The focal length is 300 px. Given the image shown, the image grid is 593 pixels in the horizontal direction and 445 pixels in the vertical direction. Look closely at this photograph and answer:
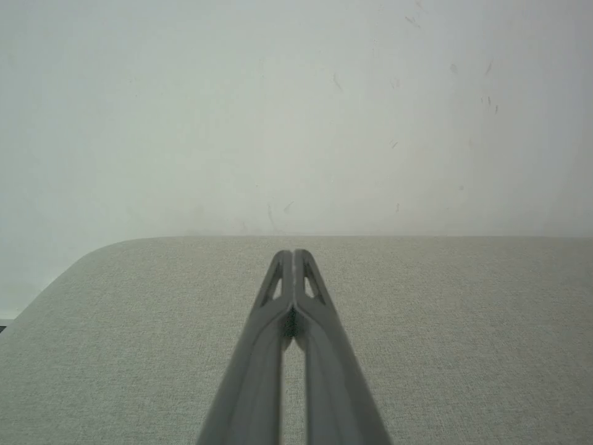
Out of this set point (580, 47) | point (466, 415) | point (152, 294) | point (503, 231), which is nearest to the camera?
point (466, 415)

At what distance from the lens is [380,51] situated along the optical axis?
496 mm

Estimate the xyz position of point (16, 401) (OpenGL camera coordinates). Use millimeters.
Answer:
(-231, -148, -247)

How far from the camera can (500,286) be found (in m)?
0.351

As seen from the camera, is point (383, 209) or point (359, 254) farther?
point (383, 209)

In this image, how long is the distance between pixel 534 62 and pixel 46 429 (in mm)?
795

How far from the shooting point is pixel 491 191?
0.615 meters

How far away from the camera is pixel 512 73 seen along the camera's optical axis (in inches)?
20.05

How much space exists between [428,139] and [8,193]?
0.853m

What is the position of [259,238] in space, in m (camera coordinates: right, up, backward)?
(-0.060, -0.026, -0.490)

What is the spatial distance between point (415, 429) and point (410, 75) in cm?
51.5

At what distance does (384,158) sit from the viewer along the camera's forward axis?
0.583 metres

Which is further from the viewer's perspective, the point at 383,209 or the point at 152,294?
the point at 383,209

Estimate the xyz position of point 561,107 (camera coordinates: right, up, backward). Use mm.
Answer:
(496, 215, -536)

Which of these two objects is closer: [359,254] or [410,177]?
[359,254]

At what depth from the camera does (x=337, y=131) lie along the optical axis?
0.559 m

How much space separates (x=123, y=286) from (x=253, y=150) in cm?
32.0

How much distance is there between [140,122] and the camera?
554 mm

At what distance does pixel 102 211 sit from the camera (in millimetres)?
641

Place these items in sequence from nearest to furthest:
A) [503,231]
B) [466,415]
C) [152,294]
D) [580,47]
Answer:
[466,415]
[152,294]
[580,47]
[503,231]

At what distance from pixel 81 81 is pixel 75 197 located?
0.236 m

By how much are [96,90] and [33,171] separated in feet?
0.744

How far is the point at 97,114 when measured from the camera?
547mm
